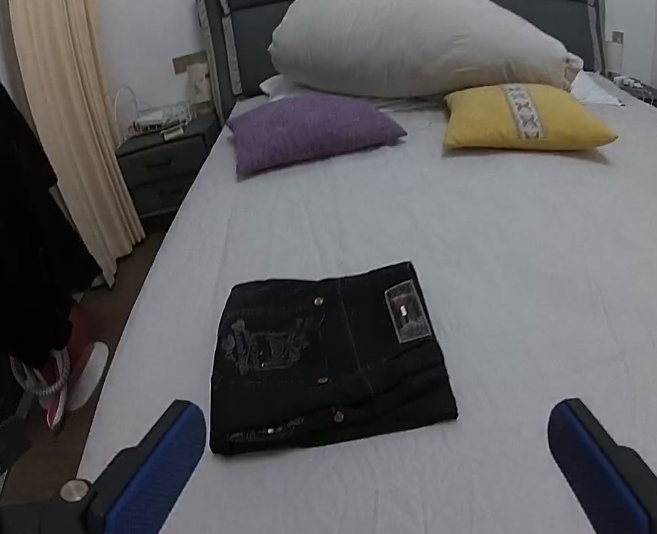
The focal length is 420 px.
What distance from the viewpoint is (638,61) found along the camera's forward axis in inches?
77.18

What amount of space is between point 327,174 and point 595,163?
2.165ft

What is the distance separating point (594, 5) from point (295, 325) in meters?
2.489

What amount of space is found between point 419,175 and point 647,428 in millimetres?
682

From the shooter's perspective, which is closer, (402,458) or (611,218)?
(402,458)

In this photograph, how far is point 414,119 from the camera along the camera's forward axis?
1237mm

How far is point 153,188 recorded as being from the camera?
6.311 ft

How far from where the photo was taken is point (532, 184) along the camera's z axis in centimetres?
79.0

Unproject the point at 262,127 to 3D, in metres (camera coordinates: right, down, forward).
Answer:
(-0.176, -0.359, 1.037)

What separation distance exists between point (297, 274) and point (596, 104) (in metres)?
1.466

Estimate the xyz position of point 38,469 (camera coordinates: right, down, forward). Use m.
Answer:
(-0.931, 0.613, 0.965)

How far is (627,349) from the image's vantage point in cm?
40.9

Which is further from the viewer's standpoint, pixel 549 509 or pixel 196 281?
pixel 196 281

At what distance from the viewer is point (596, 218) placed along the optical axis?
652 millimetres

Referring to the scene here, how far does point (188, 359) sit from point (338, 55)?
1.165 metres

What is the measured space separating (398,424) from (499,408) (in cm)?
10.7

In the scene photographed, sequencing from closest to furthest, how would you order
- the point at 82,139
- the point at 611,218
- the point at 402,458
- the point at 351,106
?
the point at 402,458 → the point at 611,218 → the point at 351,106 → the point at 82,139

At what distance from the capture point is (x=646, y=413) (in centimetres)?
33.2

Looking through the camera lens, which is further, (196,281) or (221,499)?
(196,281)

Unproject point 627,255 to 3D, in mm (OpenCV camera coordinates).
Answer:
(482, -23, 555)

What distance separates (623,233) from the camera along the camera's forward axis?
23.84 inches

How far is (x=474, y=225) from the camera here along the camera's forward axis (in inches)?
26.78

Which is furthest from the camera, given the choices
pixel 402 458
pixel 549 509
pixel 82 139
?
pixel 82 139
